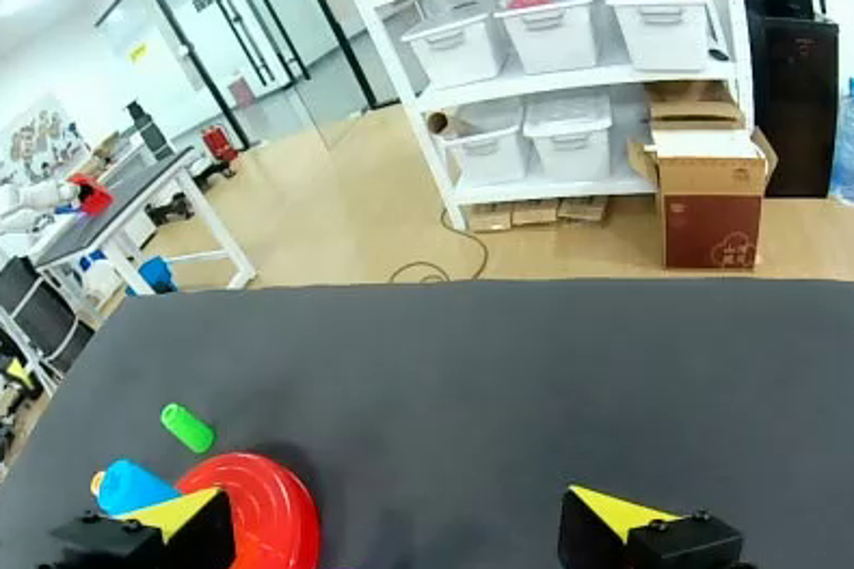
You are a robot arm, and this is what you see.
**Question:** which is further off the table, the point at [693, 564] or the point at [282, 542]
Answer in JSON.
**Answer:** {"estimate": "point at [693, 564]"}

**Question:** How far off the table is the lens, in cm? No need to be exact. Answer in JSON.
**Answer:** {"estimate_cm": 28}

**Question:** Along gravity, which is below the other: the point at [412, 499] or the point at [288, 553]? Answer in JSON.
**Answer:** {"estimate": "point at [412, 499]"}

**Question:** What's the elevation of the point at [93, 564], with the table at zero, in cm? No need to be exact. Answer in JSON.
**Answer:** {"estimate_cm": 24}

